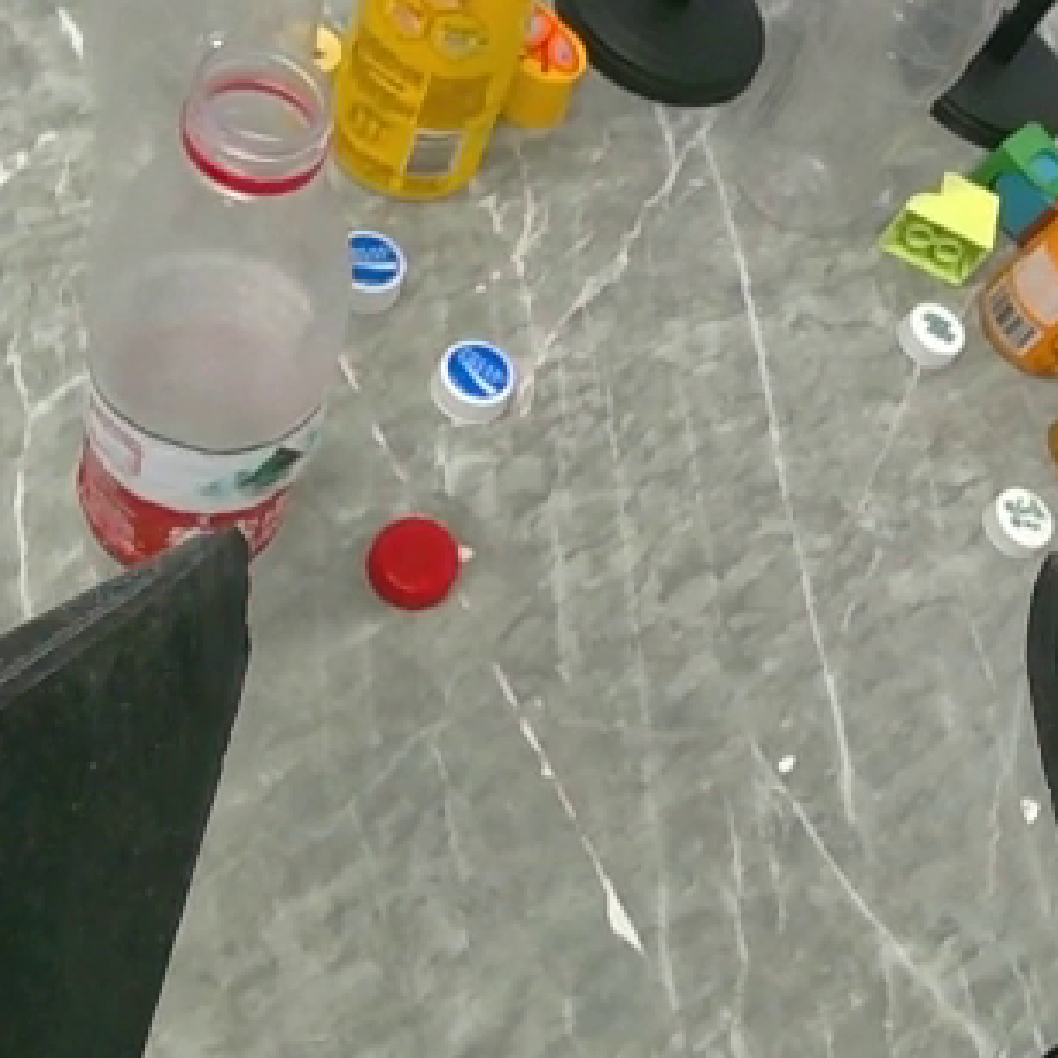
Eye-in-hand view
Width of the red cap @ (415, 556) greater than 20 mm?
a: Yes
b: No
a

